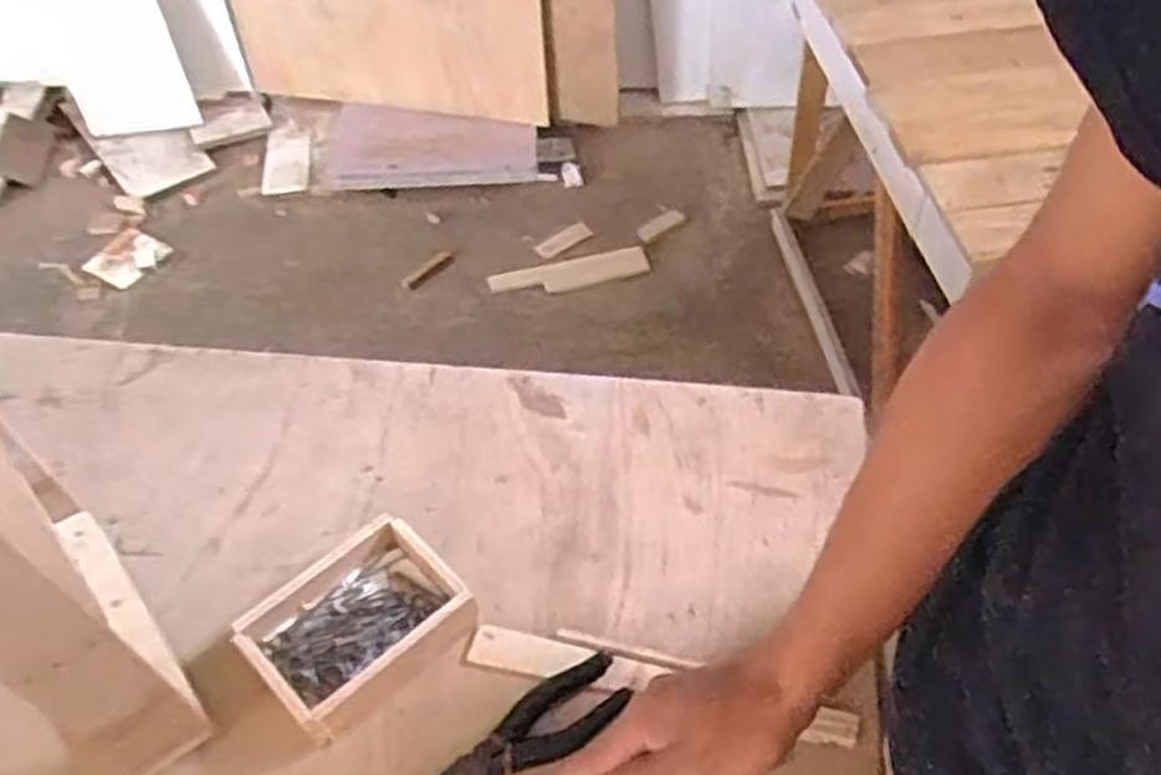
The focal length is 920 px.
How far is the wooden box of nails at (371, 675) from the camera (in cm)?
62.6
